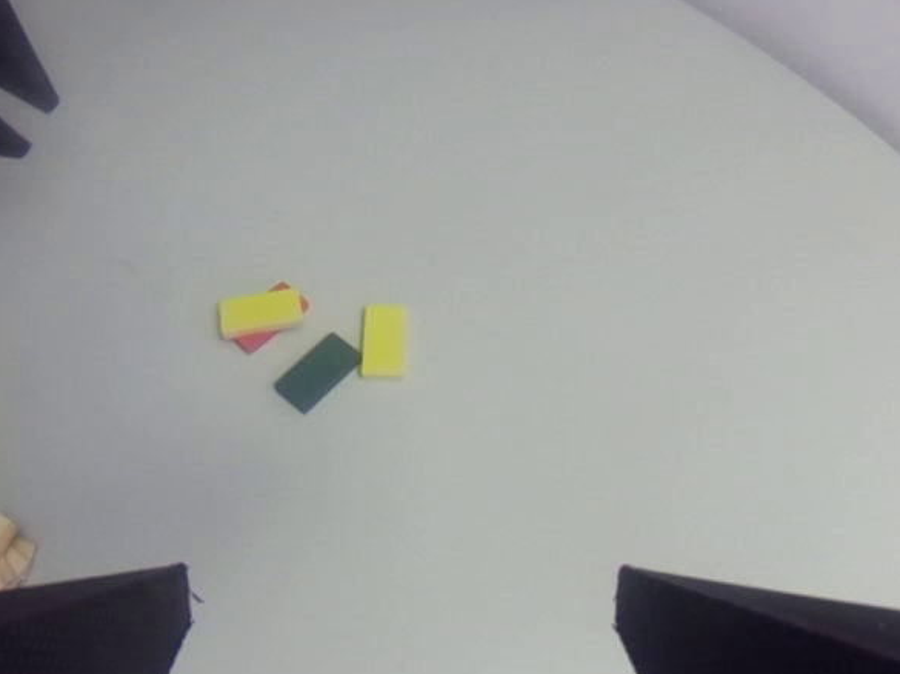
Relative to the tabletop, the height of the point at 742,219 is 0 cm.
